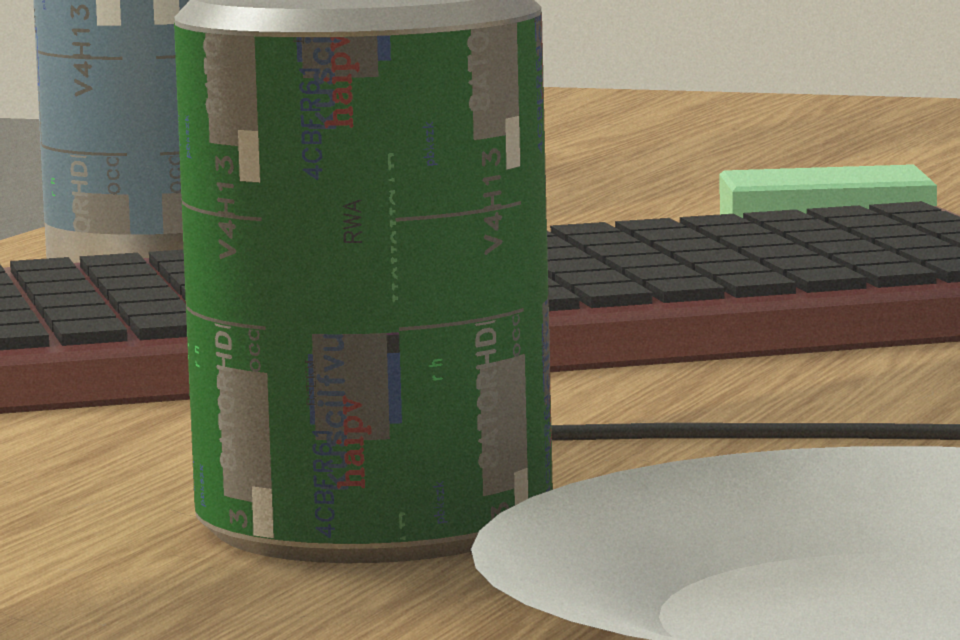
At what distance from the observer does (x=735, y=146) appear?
1.266 m

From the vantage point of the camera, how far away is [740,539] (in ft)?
2.241

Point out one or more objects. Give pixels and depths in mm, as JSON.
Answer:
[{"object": "can", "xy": [364, 271], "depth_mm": 687}]

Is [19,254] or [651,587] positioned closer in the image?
[651,587]

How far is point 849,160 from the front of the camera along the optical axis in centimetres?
122.5

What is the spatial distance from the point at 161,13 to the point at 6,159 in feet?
15.431

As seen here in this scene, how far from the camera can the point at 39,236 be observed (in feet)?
3.639

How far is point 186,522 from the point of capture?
0.739 m

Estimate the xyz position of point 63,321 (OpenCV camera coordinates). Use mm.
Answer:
(-103, 0, 877)

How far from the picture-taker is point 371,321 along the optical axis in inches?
27.13

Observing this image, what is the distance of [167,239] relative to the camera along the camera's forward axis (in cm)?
101.5

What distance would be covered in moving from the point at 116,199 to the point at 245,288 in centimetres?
32.4

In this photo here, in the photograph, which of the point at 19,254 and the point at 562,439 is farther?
the point at 19,254

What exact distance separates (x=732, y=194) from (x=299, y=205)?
37.2cm

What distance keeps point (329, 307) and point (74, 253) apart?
1.139ft

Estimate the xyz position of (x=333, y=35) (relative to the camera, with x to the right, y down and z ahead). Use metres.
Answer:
(-0.028, -0.054, 0.679)

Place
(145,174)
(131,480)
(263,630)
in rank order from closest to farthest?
(263,630) < (131,480) < (145,174)

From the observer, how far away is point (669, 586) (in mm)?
661
